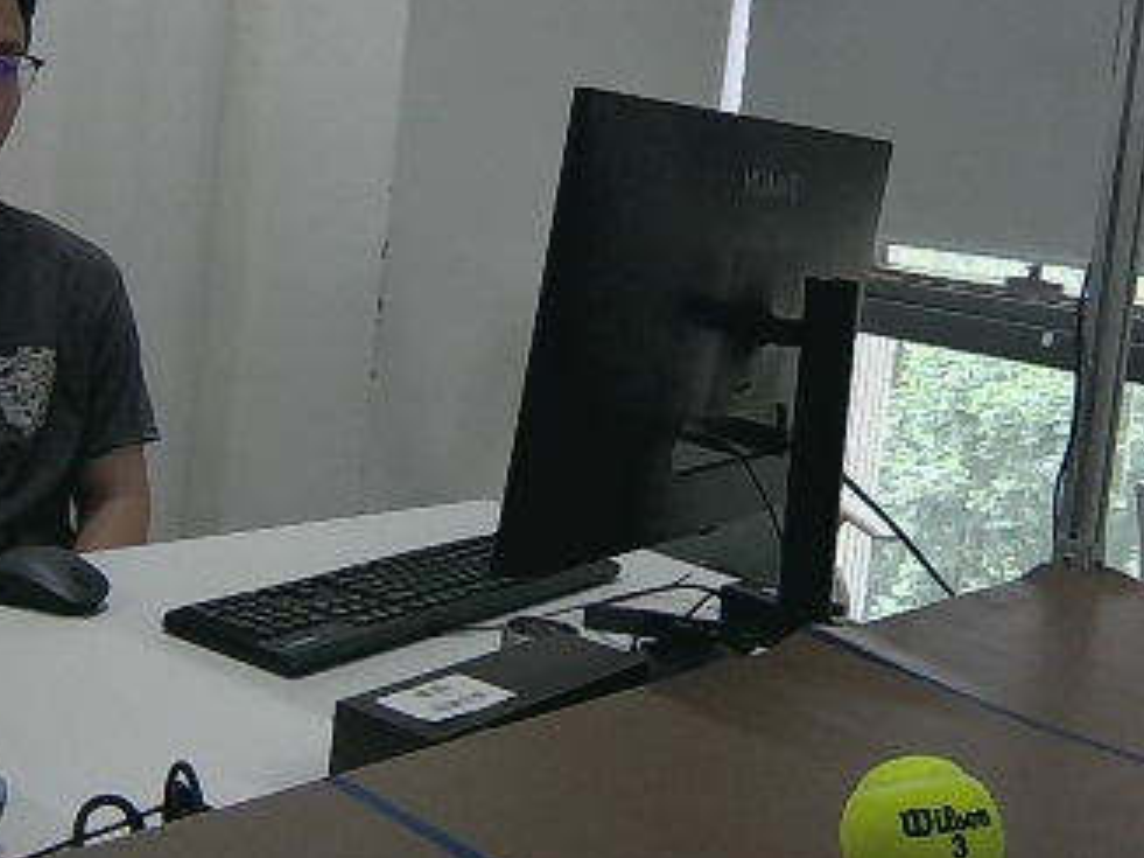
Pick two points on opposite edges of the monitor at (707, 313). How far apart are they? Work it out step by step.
True span ≈ 31.4 cm
Edges: (668, 543), (742, 115)
Span in pixels = √((742 - 668)² + (543 - 115)²) = 434 px
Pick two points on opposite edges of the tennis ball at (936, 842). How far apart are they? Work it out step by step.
True span ≈ 6.6 cm
Edges: (841, 842), (1002, 842)
Span in pixels = 1002 - 841 = 161 px
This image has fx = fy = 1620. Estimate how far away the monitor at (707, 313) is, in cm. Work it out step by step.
Depth = focal length · true span / span in pixels = 1620 · 31.4 / 434 = 117.2 cm
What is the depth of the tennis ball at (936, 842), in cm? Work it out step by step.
Depth = focal length · true span / span in pixels = 1620 · 6.6 / 161 = 66.4 cm
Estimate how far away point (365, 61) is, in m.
2.35
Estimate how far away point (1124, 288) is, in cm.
131.4
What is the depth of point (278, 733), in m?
1.07
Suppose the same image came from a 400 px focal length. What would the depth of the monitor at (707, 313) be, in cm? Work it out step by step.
Depth = focal length · true span / span in pixels = 400 · 31.4 / 434 = 28.9 cm
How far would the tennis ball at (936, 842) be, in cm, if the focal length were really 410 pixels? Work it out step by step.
Depth = focal length · true span / span in pixels = 410 · 6.6 / 161 = 16.8 cm
